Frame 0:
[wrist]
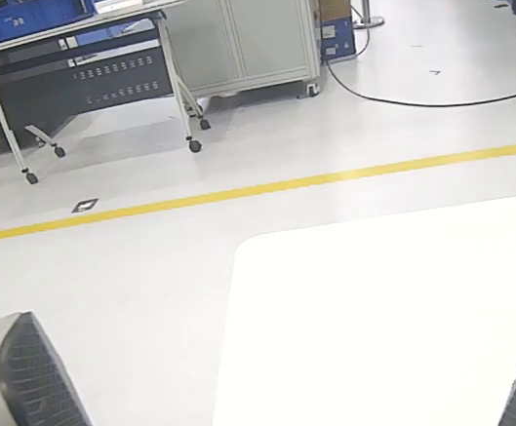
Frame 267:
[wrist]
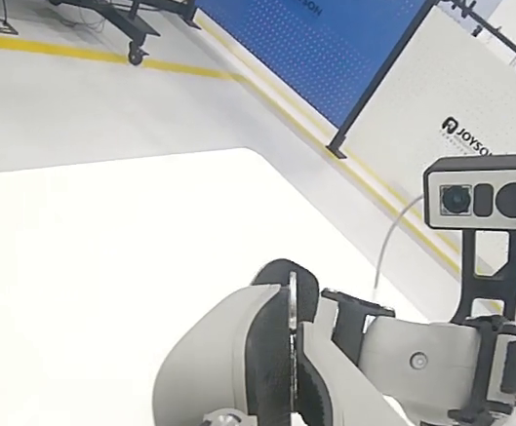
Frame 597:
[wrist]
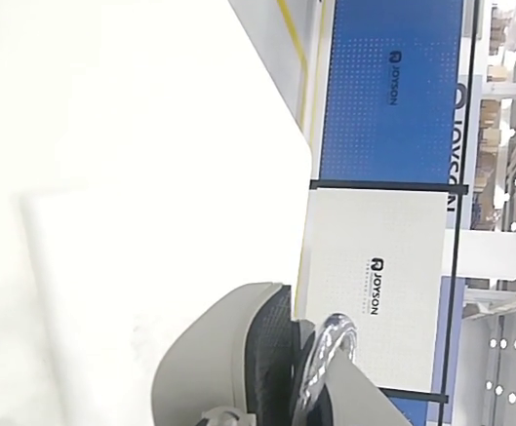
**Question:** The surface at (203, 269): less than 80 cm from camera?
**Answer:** yes

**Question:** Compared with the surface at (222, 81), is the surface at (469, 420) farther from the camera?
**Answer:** yes

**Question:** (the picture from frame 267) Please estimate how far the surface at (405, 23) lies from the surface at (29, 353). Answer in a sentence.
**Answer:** The distance is about 318 cm.

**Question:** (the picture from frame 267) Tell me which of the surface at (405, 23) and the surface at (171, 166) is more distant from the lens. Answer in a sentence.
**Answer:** It would be the surface at (405, 23).

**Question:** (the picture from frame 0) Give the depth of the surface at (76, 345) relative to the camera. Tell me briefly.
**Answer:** Maybe 163 cm.

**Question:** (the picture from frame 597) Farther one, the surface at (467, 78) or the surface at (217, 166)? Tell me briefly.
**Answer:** Farther: the surface at (467, 78)

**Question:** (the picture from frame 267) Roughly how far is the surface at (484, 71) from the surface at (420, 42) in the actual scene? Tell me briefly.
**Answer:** Approximately 42 cm.

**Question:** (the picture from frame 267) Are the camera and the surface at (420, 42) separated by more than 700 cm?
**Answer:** no

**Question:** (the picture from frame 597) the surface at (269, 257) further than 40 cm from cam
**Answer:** yes

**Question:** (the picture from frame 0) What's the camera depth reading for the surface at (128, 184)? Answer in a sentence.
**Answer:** Its depth is about 274 cm.

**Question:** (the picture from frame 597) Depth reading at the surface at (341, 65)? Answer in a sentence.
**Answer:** The surface at (341, 65) sits about 356 cm away.

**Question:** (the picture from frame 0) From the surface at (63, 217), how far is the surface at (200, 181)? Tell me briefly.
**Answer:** About 75 cm.

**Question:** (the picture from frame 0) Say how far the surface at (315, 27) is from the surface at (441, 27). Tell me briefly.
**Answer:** Best guess: 139 cm.

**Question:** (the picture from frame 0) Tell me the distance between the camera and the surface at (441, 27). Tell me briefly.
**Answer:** Estimated at 416 cm.

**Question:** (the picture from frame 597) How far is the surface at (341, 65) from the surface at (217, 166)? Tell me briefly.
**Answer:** Close to 332 cm.

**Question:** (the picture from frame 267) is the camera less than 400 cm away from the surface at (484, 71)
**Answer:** yes

